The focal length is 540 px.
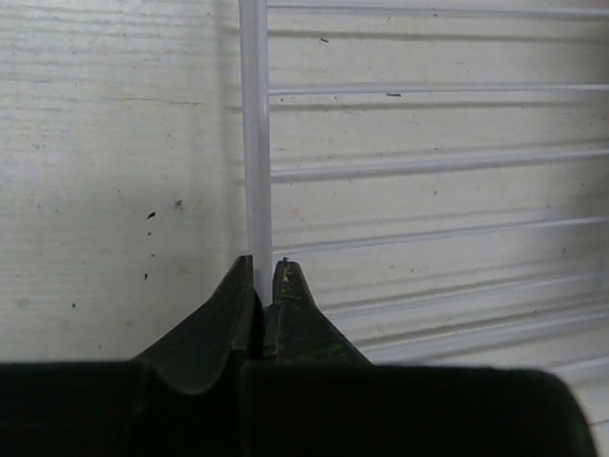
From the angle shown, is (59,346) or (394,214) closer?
(59,346)

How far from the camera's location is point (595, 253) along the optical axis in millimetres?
290

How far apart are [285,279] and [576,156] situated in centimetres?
21.1

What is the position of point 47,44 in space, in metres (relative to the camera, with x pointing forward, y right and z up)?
(0.186, -0.092, 0.066)

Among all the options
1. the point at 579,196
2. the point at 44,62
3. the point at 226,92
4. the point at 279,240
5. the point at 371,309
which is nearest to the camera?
the point at 44,62

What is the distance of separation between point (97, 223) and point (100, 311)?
36 mm

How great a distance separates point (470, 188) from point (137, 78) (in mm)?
157

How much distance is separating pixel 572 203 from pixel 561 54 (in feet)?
0.246

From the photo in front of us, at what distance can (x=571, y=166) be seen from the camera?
0.891ft

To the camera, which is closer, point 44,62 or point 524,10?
point 44,62

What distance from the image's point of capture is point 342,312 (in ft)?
0.815

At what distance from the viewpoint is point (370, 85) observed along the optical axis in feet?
0.748

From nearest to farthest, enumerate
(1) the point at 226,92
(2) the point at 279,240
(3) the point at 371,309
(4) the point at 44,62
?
(4) the point at 44,62 < (1) the point at 226,92 < (2) the point at 279,240 < (3) the point at 371,309

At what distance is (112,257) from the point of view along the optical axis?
210mm

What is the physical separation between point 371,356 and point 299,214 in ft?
0.263

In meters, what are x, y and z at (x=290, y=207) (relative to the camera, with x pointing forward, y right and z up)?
(0.229, -0.006, 0.009)

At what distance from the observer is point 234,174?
218 millimetres

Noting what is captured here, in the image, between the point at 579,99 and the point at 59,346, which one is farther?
the point at 579,99

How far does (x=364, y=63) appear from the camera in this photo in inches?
8.85

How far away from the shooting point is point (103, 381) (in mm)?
35

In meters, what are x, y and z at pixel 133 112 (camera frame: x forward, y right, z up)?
(0.200, -0.065, 0.044)

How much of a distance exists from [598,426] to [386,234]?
0.177 metres

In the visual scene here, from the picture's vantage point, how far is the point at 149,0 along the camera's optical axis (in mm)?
193
